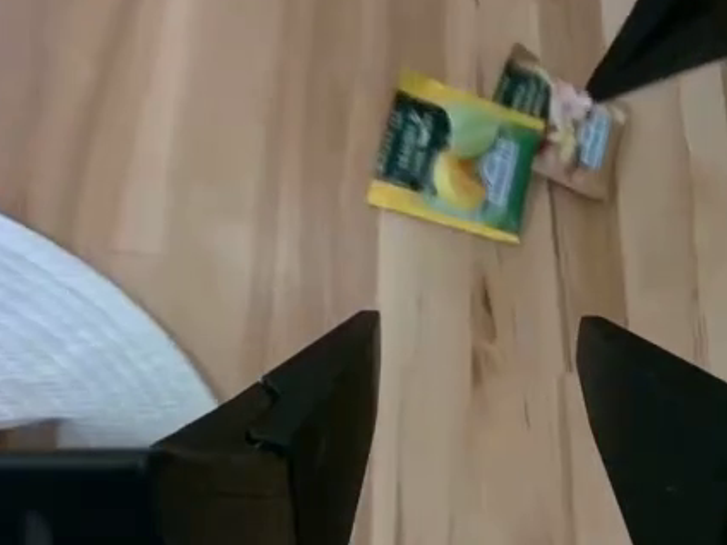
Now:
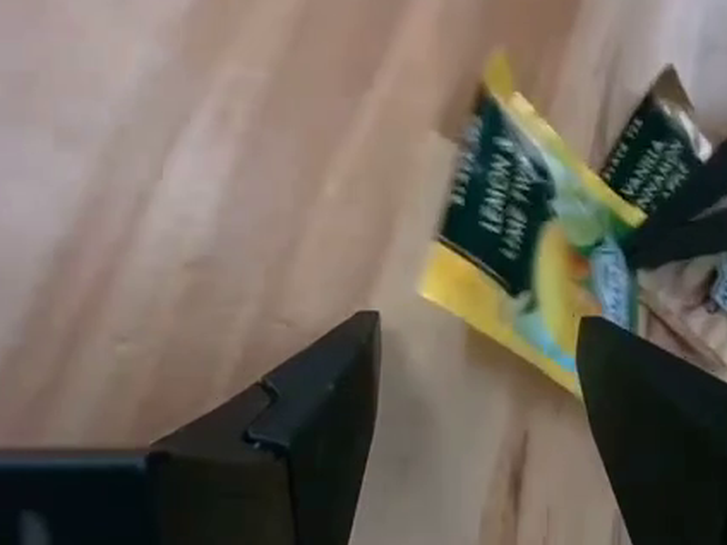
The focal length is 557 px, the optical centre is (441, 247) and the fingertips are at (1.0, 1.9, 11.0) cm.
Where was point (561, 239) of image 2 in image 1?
[453, 157]
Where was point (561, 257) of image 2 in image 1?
[453, 167]
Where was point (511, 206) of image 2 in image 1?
[417, 151]
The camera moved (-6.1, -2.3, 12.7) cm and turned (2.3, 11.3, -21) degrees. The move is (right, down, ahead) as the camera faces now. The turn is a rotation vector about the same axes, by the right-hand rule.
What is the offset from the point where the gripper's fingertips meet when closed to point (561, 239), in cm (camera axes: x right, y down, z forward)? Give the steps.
In image 1: (453, 157)
Lens distortion: small
With the camera's turn undone = (453, 157) rotated by (-2.3, -11.3, 21) degrees = (373, 169)
Disparity in x = 373 - 561 = -188 px
Pixels from centre = 373 - 441 = -68 px
Depth = (focal length × move right - pixels from centre × move ahead) / disparity = (557 × (-6.1) - (-68) × 12.7) / (-188) = (-3397.7 - (-863.6)) / (-188) = -2534.1 / (-188) = 13.5 cm
Right of the camera = (x - centre x) × depth / focal length = (561 - 441) × 13.5 / 557 = 2.9 cm
Down from the camera = (y - centre y) × depth / focal length = (239 - 247) × 13.5 / 557 = -0.2 cm
From the fingertips = (right, down, depth) - fingertips = (2.9, -0.2, 13.5) - (1.0, 1.9, 11.0) = (1.9, -2.1, 2.5) cm
Is that point where the fingertips would close? no
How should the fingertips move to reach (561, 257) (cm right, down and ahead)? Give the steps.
In image 1: (453, 167)
Lens distortion: small
With the camera's turn undone = (453, 167) rotated by (-2.3, -11.3, 21) degrees = (369, 178)
Disparity in x = 369 - 561 = -192 px
Pixels from centre = 369 - 441 = -72 px
Depth = (focal length × move right - pixels from centre × move ahead) / disparity = (557 × (-6.1) - (-72) × 12.7) / (-192) = (-3397.7 - (-914.4)) / (-192) = -2483.3 / (-192) = 12.9 cm
Right of the camera = (x - centre x) × depth / focal length = (561 - 441) × 12.9 / 557 = 2.8 cm
Down from the camera = (y - centre y) × depth / focal length = (257 - 247) × 12.9 / 557 = 0.2 cm
From the fingertips = (right, down, depth) - fingertips = (2.8, 0.2, 12.9) - (1.0, 1.9, 11.0) = (1.8, -1.7, 1.9) cm
Is that point where the fingertips would close? no
